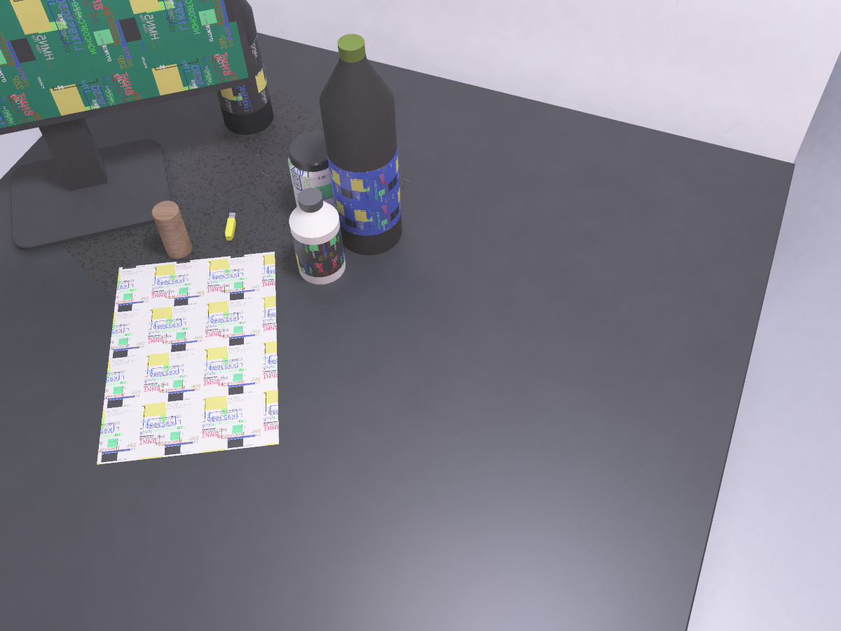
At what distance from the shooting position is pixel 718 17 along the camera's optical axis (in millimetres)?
1305

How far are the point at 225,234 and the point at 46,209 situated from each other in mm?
266

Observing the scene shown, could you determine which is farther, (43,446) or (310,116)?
(310,116)

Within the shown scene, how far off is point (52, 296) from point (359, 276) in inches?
15.95

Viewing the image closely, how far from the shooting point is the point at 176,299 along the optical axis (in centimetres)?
117.5

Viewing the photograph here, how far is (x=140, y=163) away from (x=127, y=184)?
0.145 ft

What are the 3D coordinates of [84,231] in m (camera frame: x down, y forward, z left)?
(-0.116, 1.237, 0.464)

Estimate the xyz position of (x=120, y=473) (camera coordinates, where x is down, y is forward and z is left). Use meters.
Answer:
(0.181, 1.027, 0.344)

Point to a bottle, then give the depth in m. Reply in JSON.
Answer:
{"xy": [361, 151], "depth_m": 1.060}

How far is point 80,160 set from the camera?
124.9 centimetres

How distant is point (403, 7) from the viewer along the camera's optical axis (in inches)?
59.49

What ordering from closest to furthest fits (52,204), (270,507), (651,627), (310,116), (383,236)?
(651,627), (270,507), (383,236), (52,204), (310,116)

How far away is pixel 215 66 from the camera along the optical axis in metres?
1.182

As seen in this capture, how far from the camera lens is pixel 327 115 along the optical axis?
3.394ft

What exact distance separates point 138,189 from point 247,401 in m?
0.401

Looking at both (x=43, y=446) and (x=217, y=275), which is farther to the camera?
(x=217, y=275)

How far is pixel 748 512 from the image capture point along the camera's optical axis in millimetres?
1777

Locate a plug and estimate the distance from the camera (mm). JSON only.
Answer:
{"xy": [230, 226], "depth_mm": 1232}

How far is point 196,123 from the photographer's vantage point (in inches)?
54.34
